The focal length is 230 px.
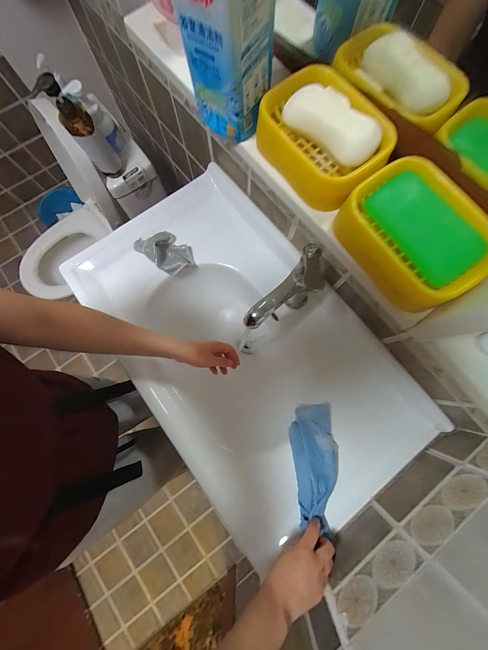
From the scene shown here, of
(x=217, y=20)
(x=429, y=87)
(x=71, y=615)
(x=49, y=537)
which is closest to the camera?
(x=217, y=20)

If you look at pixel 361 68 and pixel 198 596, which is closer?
pixel 361 68

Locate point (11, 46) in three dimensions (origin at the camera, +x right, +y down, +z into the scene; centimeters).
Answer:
(-74.0, -89.0, 74.7)

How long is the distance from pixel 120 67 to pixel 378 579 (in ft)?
4.391

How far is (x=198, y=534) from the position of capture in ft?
3.803

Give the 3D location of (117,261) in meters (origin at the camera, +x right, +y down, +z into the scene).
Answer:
(-0.319, -0.161, 0.589)

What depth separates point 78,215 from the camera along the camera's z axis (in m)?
1.044

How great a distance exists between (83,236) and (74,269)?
0.618m

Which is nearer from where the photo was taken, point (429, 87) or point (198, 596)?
point (429, 87)

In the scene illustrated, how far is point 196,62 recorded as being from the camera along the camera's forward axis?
0.204 metres

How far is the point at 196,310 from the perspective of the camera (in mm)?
647

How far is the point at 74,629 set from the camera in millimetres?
1053

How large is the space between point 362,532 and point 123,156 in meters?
1.073

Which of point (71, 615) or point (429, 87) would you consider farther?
point (71, 615)

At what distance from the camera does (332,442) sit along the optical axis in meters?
0.479

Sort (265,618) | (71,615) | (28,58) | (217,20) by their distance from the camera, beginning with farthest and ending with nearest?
(71,615)
(28,58)
(265,618)
(217,20)

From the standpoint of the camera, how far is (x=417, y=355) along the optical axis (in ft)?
1.387

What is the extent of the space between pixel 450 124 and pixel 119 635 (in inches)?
77.35

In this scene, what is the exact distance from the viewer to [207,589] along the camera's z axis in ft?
3.660

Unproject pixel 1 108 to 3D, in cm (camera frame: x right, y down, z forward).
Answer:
(-116.8, -104.2, 112.7)

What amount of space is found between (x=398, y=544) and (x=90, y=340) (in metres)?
0.571

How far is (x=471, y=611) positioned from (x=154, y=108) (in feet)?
3.820

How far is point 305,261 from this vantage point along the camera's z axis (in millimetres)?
376
